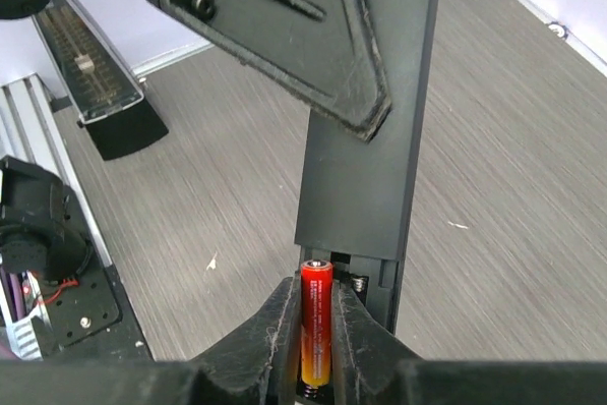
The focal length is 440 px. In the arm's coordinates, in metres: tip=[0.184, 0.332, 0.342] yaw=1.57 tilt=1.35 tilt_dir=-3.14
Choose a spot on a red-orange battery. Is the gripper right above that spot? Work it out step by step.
Red-orange battery: pixel (316, 269)
Spot straight below the gripper: (314, 289)
Offset right in the image ≈ 0.001 m
Offset up in the image ≈ 0.002 m
Image right, in the arm's axes = (cos(yaw), sin(yaw)) = (cos(1.57), sin(1.57)) = (0.001, 1.000)
Image up, in the arm's axes = (-sin(yaw), cos(yaw)) = (-1.000, 0.001)
Move = offset right × image right + offset up × image up = 0.001 × (0.001, 1.000) + 0.002 × (-1.000, 0.001) = (-0.002, 0.001) m
Target = tip + move = (0.184, 0.332) + (-0.002, 0.001) = (0.182, 0.333) m
Length of the move = √((-0.002)² + 0.001²) = 0.002 m
Lined up (within 0.02 m)? 0.002 < 0.02, so yes
